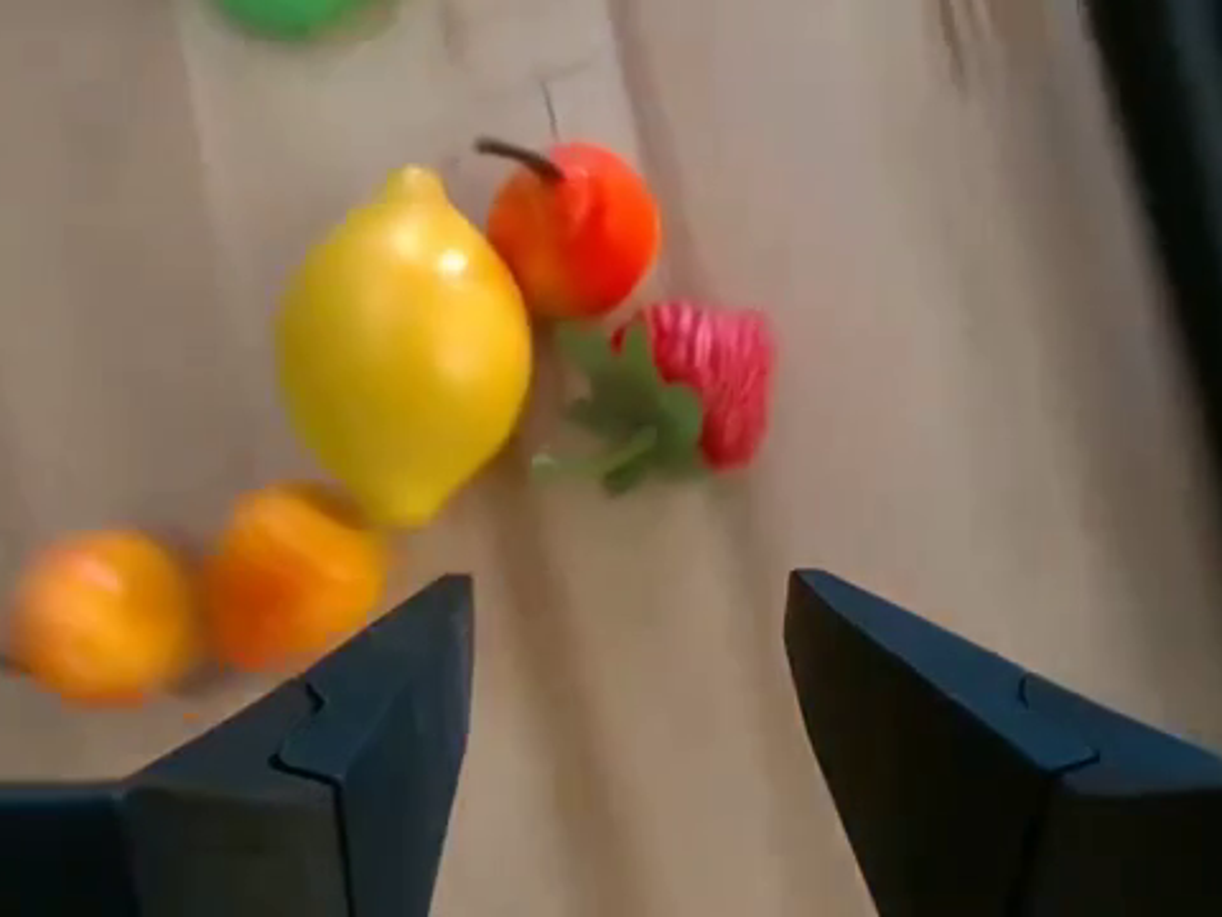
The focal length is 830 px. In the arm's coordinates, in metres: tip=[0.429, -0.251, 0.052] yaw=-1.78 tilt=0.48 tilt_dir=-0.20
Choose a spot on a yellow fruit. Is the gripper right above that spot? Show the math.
Yellow fruit: at (406, 345)
Going straight down, the gripper lands at: (620, 587)
Offset right in the picture ≈ -0.036 m
Offset up in the picture ≈ 0.038 m
Picture right, in the arm's axes = (cos(yaw), sin(yaw)) = (cos(-1.78), sin(-1.78)) = (-0.208, -0.978)
Picture up, in the arm's axes = (-sin(yaw), cos(yaw)) = (0.978, -0.208)
Move = offset right × picture right + offset up × picture up = -0.036 × (-0.208, -0.978) + 0.038 × (0.978, -0.208) = (0.045, 0.027) m
Goal = tip + move = (0.429, -0.251) + (0.045, 0.027) = (0.474, -0.224) m
Distance to move = √(0.045² + 0.027²) = 0.052 m
Lined up (within 0.02 m)? 0.052 ≥ 0.02, so no
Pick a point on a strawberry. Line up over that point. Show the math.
Strawberry: at (678, 403)
Going straight down, the gripper lands at: (620, 587)
Offset right in the picture ≈ 0.009 m
Offset up in the picture ≈ 0.033 m
Picture right, in the arm's axes = (cos(yaw), sin(yaw)) = (cos(-1.78), sin(-1.78)) = (-0.208, -0.978)
Picture up, in the arm's axes = (-sin(yaw), cos(yaw)) = (0.978, -0.208)
Move = offset right × picture right + offset up × picture up = 0.009 × (-0.208, -0.978) + 0.033 × (0.978, -0.208) = (0.030, -0.016) m
Goal = tip + move = (0.429, -0.251) + (0.030, -0.016) = (0.459, -0.267) m
Distance to move = √(0.030² + (-0.016)²) = 0.034 m
Lined up before moving (within 0.02 m)? 0.034 ≥ 0.02, so no
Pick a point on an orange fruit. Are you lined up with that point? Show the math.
Orange fruit: at (299, 561)
Going straight down, the gripper lands at: (620, 587)
Offset right in the picture ≈ -0.055 m
Offset up in the picture ≈ 0.005 m
Picture right, in the arm's axes = (cos(yaw), sin(yaw)) = (cos(-1.78), sin(-1.78)) = (-0.208, -0.978)
Picture up, in the arm's axes = (-sin(yaw), cos(yaw)) = (0.978, -0.208)
Move = offset right × picture right + offset up × picture up = -0.055 × (-0.208, -0.978) + 0.005 × (0.978, -0.208) = (0.016, 0.053) m
Goal = tip + move = (0.429, -0.251) + (0.016, 0.053) = (0.445, -0.198) m
Distance to move = √(0.016² + 0.053²) = 0.055 m
Lined up (within 0.02 m)? 0.055 ≥ 0.02, so no
